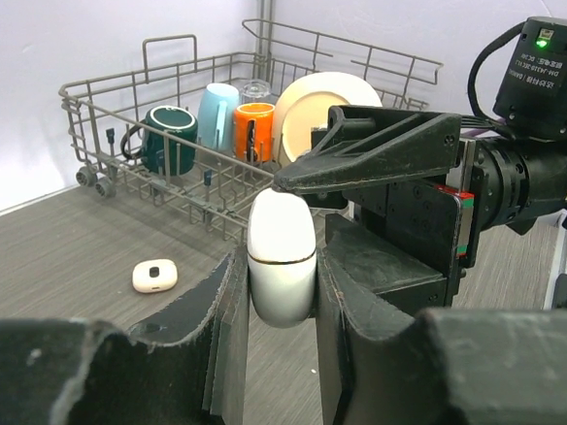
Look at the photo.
Question: i need the depth for the white charging case seen at (282, 230)
I need it in centimetres.
Answer: 12.1 centimetres

Question: What's the camera's distance to the spot at (208, 356)? I need it in centimetres.
Answer: 6.1 centimetres

Question: Is the spot at (171, 259) farther from the camera than the spot at (526, 241), or is it the other way around?
Answer: the spot at (526, 241)

Question: How far does the spot at (290, 345) lie from the point of view of this shot? I need it in centimetres.
Answer: 42.1 centimetres

Question: Is the spot at (347, 297) farther from the camera than the spot at (406, 127)? Write 1 for yes and 0 for no.
Answer: 0

